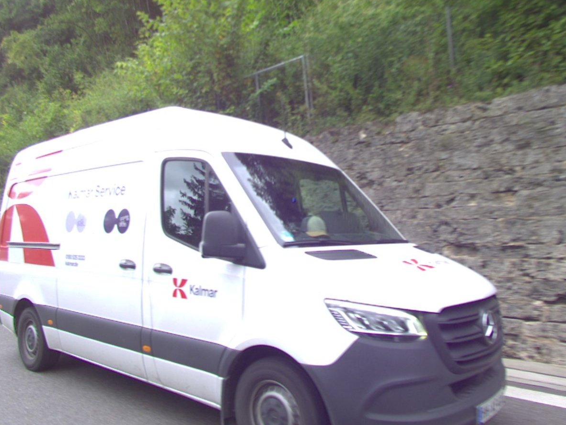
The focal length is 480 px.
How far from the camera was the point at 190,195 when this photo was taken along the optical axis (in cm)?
621

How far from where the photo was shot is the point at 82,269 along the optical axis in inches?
174

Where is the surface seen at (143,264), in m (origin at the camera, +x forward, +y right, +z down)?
(3.87, -1.13, 0.41)

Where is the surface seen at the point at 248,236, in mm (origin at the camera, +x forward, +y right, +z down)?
(4783, -343, 239)

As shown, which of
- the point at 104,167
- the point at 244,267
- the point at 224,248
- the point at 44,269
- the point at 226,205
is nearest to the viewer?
the point at 244,267

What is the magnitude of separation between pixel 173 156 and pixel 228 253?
183 centimetres

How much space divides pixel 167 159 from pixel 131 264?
1.56 m

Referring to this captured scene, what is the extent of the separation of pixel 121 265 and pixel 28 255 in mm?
1859

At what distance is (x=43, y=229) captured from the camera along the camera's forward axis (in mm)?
5021

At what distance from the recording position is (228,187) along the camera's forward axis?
5.69 m

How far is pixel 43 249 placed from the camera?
5.00 m

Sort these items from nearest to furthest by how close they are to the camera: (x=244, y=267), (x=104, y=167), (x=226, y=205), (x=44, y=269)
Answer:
(x=244, y=267)
(x=104, y=167)
(x=44, y=269)
(x=226, y=205)

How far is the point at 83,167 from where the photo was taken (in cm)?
469

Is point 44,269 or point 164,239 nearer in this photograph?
point 164,239

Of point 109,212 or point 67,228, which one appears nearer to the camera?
point 109,212

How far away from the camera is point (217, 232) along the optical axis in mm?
4298

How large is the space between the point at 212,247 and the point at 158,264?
524 millimetres

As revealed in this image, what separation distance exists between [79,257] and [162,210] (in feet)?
3.58

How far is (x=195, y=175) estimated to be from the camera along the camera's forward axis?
5294 mm

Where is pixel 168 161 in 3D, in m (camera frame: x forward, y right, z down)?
(5.22, -1.25, -0.53)

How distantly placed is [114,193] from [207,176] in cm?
128

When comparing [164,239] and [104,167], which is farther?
[104,167]

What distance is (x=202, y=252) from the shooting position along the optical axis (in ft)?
13.2
